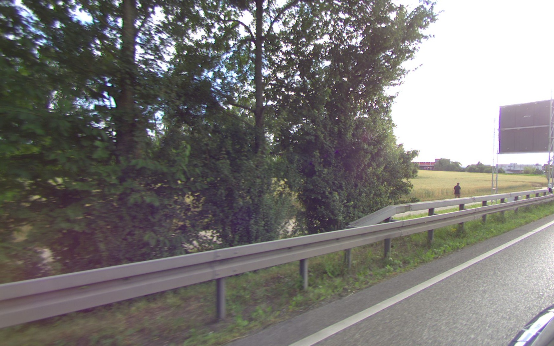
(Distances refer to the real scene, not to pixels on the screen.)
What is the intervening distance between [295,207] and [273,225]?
21.2ft

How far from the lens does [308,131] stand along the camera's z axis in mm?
7471

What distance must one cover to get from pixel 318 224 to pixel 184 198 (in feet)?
14.5

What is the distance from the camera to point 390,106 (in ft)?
34.0

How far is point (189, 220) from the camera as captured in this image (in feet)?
20.6

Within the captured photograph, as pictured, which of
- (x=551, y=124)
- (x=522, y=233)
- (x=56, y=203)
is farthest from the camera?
(x=551, y=124)

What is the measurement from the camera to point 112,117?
4.65m

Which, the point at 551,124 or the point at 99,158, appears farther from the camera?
the point at 551,124

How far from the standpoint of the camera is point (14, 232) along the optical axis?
436 centimetres

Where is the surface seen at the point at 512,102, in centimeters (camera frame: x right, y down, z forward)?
(1787, -512, 2367)

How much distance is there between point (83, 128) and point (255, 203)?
10.3ft

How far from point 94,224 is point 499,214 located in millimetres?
12487

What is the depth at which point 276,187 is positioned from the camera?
6.70m

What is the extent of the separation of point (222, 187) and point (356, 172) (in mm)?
3956

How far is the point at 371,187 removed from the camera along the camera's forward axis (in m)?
9.22

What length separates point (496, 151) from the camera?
23555 millimetres

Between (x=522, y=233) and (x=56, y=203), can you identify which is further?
(x=522, y=233)

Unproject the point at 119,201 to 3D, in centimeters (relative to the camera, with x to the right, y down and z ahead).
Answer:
(-233, 40, 468)

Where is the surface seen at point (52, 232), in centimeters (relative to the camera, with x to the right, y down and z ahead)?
(-330, 84, 464)

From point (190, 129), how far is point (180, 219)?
2093mm

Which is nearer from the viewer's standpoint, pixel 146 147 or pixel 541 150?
pixel 146 147

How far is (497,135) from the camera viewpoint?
23.6 m

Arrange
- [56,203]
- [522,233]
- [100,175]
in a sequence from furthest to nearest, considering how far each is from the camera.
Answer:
[522,233]
[56,203]
[100,175]
